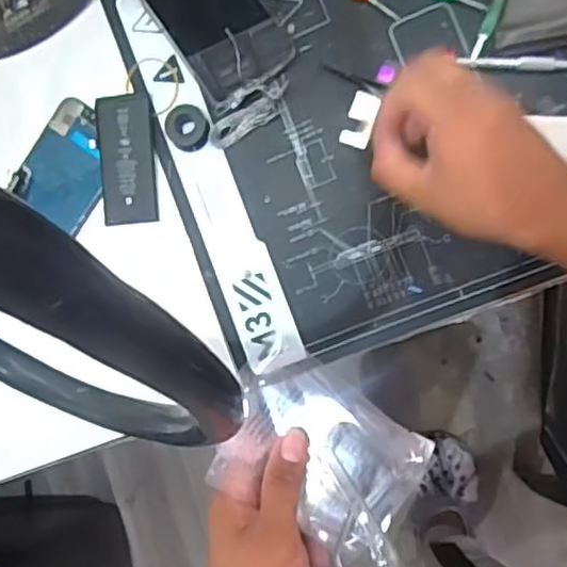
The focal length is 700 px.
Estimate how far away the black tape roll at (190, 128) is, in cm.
52.5
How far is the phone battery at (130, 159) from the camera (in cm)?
53.9
